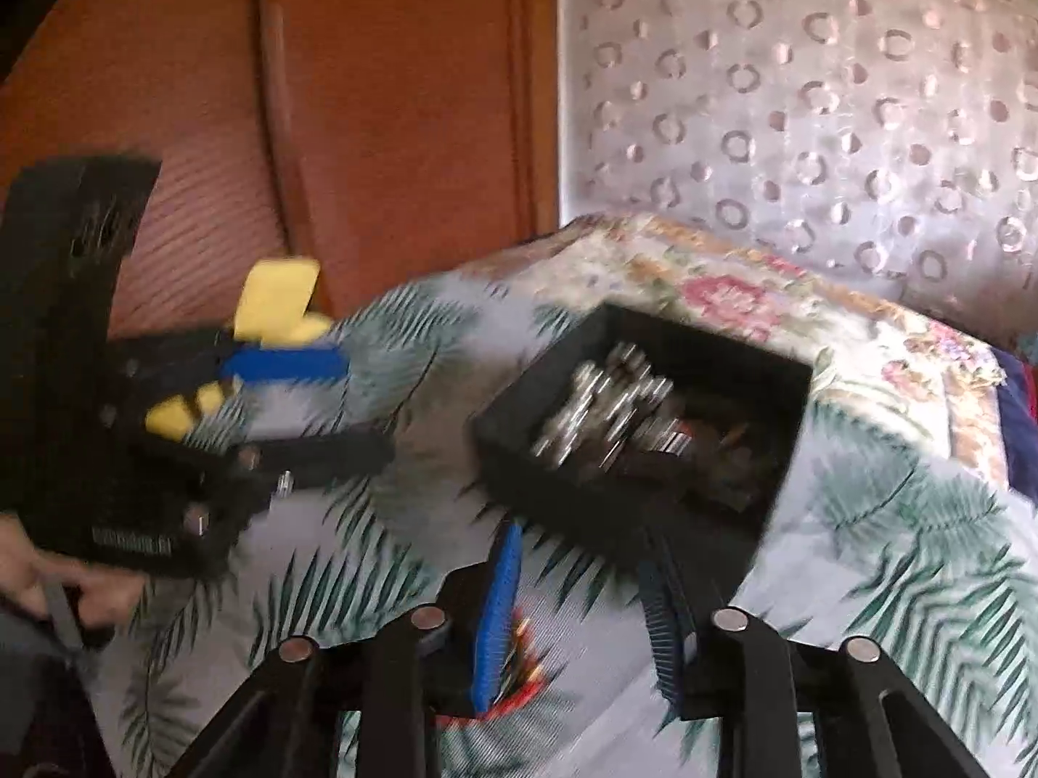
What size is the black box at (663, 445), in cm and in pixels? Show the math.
Actual size: about 13.6 cm
Endpoints: (510, 385), (777, 490)
Size in the image = sqrt((777 - 510)^2 + (490 - 385)^2) = 287 px
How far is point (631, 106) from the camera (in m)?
1.670
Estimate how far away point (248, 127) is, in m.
0.506
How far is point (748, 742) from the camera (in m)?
0.046
